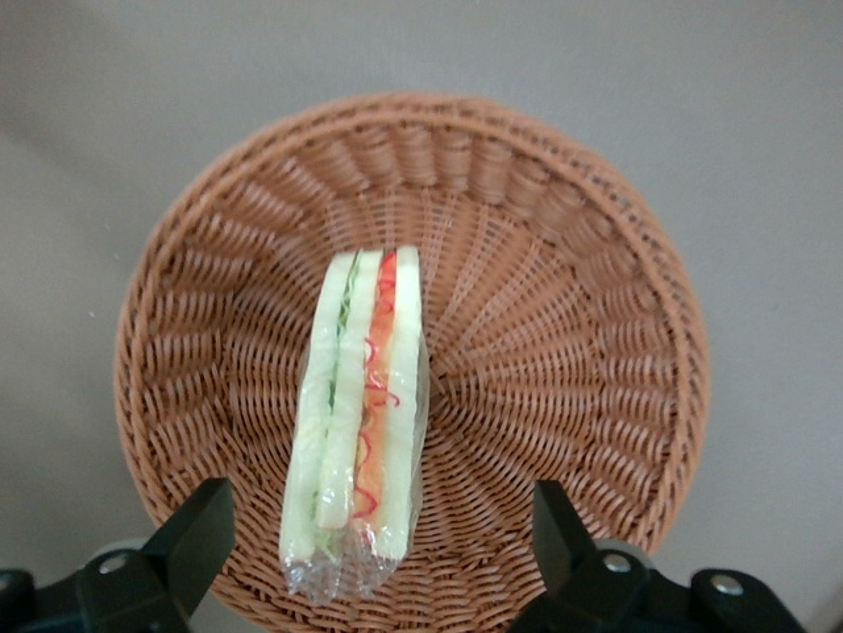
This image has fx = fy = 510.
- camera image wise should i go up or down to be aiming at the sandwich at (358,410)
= up
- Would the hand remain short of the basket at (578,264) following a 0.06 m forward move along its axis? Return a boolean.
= True
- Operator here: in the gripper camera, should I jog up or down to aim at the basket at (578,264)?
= up
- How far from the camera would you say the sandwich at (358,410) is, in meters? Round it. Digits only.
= 0.20
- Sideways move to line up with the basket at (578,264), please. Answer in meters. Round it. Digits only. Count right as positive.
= 0.10
